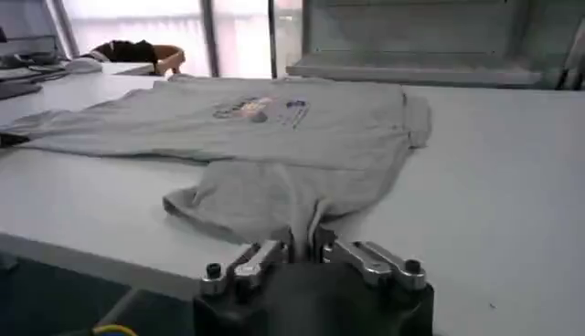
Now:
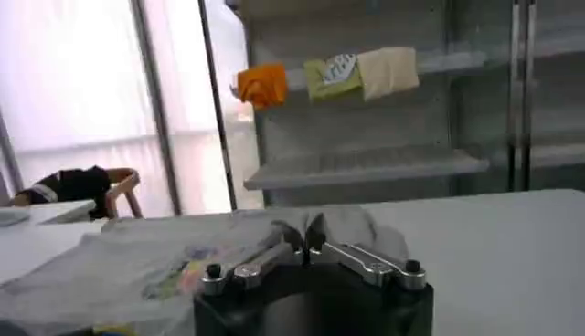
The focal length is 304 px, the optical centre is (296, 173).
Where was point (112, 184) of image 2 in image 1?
[159, 60]
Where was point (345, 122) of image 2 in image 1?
[398, 18]
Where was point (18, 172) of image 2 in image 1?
[73, 37]
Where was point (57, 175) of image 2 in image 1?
[110, 45]
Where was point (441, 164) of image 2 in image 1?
[489, 72]
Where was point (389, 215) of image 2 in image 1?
[423, 94]
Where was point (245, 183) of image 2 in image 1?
[287, 68]
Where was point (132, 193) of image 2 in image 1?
[178, 69]
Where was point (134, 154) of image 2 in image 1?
[180, 32]
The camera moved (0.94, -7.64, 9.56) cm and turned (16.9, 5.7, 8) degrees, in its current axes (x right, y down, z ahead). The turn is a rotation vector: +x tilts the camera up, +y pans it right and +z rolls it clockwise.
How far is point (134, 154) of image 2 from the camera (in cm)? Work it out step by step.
Match in image 1: (180, 32)
Lens distortion: small
With the camera's turn undone = (180, 32) rotated by (-16.9, -5.7, -8) degrees = (143, 145)
Shift in x = 143 - 134 = 9 px, too small to triangulate
Depth ≈ 199.0 cm
